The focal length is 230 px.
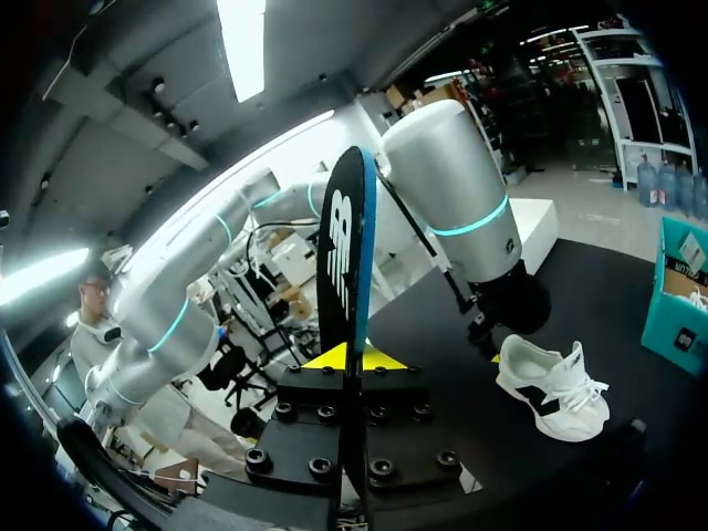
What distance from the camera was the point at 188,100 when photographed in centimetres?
197.8

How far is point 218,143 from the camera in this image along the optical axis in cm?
377.9

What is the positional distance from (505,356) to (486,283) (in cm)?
21.0

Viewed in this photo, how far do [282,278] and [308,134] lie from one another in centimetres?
299.7

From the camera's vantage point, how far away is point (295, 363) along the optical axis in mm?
1830

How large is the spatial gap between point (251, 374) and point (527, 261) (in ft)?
8.034

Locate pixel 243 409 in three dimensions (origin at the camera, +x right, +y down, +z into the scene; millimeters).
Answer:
(-884, 1175, 1420)

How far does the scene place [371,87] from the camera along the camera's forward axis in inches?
167.10

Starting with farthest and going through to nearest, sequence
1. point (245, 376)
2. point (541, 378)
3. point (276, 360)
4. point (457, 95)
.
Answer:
point (457, 95)
point (245, 376)
point (276, 360)
point (541, 378)

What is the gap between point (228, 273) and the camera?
1.784m

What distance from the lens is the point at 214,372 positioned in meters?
1.867

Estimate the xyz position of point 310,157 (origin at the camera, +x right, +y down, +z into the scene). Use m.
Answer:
(-0.933, -2.114, 4.408)

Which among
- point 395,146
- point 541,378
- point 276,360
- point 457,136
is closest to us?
point 457,136

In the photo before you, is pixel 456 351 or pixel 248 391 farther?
pixel 248 391

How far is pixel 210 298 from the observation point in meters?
1.819

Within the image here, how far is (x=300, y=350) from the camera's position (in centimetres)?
184.5

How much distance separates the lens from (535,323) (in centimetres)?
23.2

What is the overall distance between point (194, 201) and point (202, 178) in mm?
515

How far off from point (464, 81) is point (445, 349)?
3.496 m

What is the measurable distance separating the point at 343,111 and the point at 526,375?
5353 mm

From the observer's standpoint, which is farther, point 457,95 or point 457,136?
point 457,95

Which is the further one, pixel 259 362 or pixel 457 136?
pixel 259 362

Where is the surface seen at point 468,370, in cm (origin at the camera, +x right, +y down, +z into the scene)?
(26.2, 25.4, 45.8)
